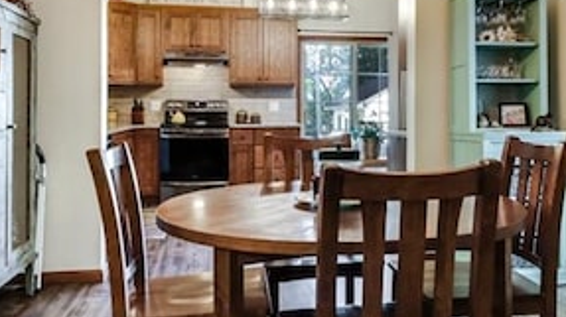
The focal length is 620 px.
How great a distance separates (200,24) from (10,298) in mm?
4042

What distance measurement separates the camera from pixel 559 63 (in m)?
3.95

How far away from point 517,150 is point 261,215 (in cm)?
109

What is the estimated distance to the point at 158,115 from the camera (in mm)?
7242

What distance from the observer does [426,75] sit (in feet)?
13.4

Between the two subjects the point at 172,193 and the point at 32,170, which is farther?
the point at 172,193

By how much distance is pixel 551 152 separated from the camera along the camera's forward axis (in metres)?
2.11

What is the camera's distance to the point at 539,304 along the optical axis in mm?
2026

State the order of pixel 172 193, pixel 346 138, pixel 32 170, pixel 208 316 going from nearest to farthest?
1. pixel 208 316
2. pixel 346 138
3. pixel 32 170
4. pixel 172 193

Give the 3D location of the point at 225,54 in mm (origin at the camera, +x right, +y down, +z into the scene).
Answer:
(-642, -1205, 7048)

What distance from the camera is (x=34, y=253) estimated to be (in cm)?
373

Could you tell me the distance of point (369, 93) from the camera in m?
7.78

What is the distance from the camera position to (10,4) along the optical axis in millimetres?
3203

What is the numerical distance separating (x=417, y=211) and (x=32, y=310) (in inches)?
109

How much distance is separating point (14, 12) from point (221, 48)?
3.85 m

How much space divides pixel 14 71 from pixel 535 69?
316 cm

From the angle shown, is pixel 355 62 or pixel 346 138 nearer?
pixel 346 138

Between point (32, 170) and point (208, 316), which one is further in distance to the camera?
point (32, 170)

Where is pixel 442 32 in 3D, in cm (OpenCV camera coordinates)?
(109, -86, 408)

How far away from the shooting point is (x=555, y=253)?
2036 millimetres

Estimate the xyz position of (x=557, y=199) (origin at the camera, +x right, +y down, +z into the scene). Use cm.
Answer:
(92, 14, 202)

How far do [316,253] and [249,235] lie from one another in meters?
0.23

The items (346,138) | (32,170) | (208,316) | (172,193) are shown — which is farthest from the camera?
(172,193)
